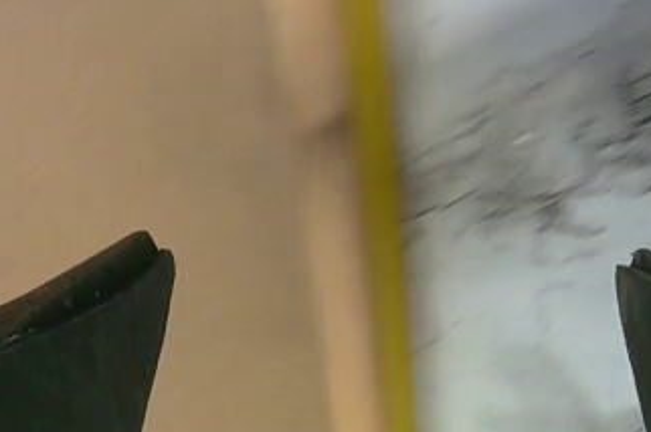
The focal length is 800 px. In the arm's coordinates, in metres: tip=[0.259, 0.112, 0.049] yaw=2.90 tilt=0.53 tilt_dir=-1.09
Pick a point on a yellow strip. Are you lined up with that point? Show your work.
Yellow strip: at (379, 198)
Going straight down, the gripper lands at: (459, 176)
Error right in the image: about -0.019 m
Error up in the image: about -0.008 m
Image right, in the arm's axes = (cos(yaw), sin(yaw)) = (cos(2.90), sin(2.90)) = (-0.971, 0.239)
Image up, in the arm's axes = (-sin(yaw), cos(yaw)) = (-0.239, -0.971)
Move = error right * image right + error up * image up = -0.019 * (-0.971, 0.239) + (-0.008) * (-0.239, -0.971) = (0.020, 0.003) m
New position = tip + move = (0.259, 0.112) + (0.020, 0.003) = (0.279, 0.115) m
Distance to move = sqrt(0.020^2 + 0.003^2) = 0.02022 m
Lined up (within 0.02 m)? 0.02022 >= 0.02, so no
